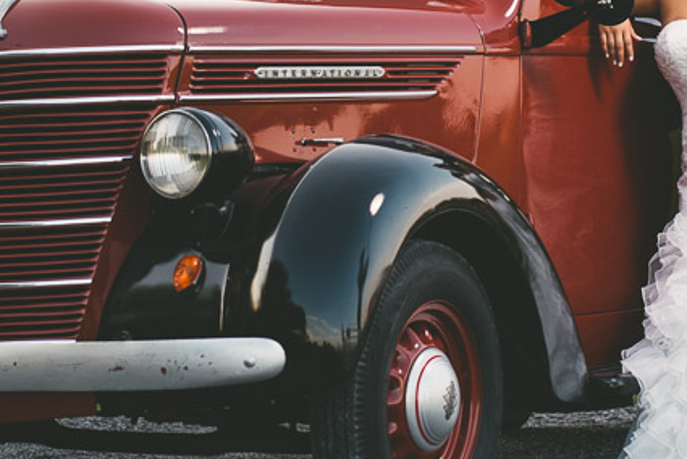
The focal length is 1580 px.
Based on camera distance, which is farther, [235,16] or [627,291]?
[627,291]

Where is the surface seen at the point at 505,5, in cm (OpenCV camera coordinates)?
(53, -73, 512)

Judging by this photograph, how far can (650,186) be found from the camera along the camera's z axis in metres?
5.70

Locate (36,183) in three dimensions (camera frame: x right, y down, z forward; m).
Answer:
(-0.83, -0.13, 4.33)

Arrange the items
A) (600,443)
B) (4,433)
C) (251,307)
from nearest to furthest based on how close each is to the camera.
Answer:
(251,307)
(4,433)
(600,443)

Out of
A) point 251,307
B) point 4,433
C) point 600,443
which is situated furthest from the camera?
point 600,443

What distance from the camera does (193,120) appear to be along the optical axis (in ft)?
13.6

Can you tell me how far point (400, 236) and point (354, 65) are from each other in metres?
0.75

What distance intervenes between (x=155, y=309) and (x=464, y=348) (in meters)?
0.98

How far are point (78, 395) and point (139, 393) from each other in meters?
0.16

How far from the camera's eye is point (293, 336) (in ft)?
13.2

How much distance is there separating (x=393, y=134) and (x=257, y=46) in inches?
20.7

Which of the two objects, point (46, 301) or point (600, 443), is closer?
point (46, 301)

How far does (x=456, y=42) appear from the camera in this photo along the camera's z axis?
16.2 ft

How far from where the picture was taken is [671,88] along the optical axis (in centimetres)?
564

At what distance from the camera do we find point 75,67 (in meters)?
4.30

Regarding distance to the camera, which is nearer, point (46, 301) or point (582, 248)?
point (46, 301)

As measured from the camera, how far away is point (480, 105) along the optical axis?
4989mm

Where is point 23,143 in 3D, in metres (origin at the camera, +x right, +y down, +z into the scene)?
(-0.87, -0.24, 4.34)

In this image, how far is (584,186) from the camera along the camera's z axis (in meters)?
5.36

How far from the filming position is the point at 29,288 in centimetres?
429

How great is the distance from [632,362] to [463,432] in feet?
2.81

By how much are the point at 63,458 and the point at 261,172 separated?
2925 millimetres
